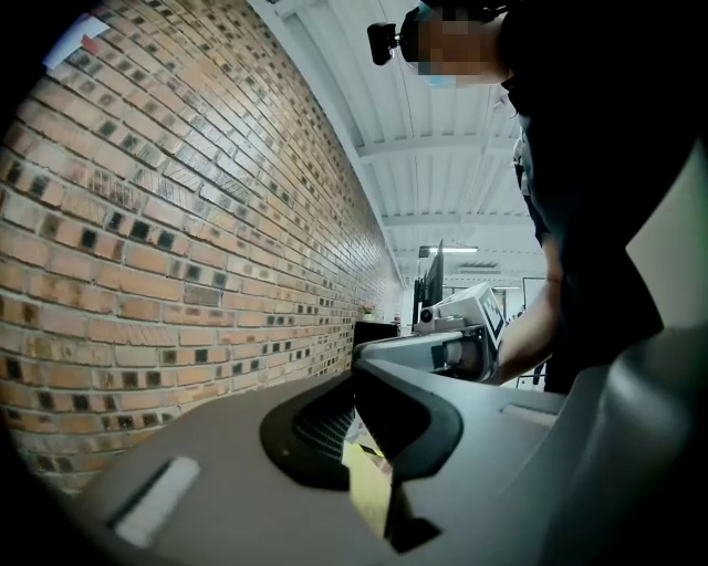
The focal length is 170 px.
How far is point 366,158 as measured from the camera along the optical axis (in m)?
1.62

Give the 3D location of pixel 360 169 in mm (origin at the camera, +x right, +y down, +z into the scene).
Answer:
(56, -1148, 1550)

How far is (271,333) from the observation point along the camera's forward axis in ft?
2.16

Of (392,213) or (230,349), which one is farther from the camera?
(392,213)

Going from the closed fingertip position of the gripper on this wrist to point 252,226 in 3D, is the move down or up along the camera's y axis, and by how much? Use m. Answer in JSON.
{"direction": "up", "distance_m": 0.257}

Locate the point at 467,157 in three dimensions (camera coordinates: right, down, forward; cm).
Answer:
(133.1, -145.2, 148.8)

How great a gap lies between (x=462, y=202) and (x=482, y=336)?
9.847 feet

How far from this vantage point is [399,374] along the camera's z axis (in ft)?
0.29

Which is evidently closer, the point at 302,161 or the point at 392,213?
the point at 302,161

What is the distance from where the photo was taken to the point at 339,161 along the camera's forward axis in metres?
1.19

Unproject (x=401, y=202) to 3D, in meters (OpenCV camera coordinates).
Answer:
(0.759, -1.268, 2.546)

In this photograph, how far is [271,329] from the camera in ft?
2.16

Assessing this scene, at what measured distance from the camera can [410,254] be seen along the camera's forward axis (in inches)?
147.14

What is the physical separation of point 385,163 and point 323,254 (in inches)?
63.54

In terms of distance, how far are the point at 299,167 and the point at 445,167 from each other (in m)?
1.91

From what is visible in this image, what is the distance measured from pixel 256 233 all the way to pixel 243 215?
8.4cm

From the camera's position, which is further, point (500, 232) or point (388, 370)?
point (500, 232)

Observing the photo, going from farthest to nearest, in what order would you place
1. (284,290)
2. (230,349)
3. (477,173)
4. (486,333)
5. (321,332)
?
1. (477,173)
2. (321,332)
3. (284,290)
4. (230,349)
5. (486,333)

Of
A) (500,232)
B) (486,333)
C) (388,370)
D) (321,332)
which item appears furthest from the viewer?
(500,232)

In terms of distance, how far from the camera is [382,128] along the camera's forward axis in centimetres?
137.8

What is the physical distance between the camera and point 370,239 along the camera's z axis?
2058 mm

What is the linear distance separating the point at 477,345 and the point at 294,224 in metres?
0.84

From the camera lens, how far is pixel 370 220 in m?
2.04

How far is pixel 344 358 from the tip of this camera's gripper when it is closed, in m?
1.48

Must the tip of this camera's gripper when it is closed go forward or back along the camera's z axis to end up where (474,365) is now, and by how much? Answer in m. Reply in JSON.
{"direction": "forward", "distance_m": 0.027}

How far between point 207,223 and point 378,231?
2347 millimetres

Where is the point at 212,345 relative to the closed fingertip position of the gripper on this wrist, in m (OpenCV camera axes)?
(-0.456, 0.155, 0.306)
